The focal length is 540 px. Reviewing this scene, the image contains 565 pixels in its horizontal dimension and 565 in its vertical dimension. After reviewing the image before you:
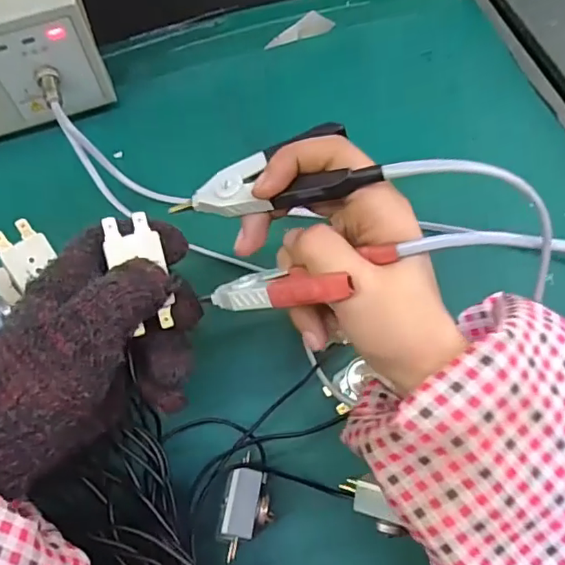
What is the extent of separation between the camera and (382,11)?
1.707 feet

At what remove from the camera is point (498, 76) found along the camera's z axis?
47.4cm

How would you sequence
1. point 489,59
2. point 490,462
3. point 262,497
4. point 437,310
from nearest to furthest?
point 490,462 < point 437,310 < point 262,497 < point 489,59

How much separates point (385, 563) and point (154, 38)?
0.488 m

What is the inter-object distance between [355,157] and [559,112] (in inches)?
12.53

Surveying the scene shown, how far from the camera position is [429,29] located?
50.1 cm

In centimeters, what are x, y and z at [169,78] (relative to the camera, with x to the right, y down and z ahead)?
(-10.6, -19.2, 51.1)

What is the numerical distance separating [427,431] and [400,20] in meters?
0.425

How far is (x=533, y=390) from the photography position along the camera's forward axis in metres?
0.226

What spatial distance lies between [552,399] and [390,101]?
1.153ft

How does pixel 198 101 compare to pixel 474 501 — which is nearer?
pixel 474 501

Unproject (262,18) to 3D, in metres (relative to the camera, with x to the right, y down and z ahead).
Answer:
(-0.019, -0.260, 0.536)

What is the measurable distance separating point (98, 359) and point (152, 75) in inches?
14.05

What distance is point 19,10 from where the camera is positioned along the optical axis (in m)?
0.393

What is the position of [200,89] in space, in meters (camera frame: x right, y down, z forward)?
(-0.078, -0.183, 0.514)

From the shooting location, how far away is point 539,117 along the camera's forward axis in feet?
1.490

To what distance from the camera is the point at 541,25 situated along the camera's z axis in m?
0.520

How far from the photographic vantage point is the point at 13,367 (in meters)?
0.232

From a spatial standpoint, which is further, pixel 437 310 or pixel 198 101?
pixel 198 101

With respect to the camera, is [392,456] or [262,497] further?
[262,497]

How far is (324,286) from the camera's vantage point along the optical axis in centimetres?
22.1

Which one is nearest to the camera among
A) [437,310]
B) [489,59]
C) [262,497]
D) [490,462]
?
[490,462]

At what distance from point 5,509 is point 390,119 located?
0.431m
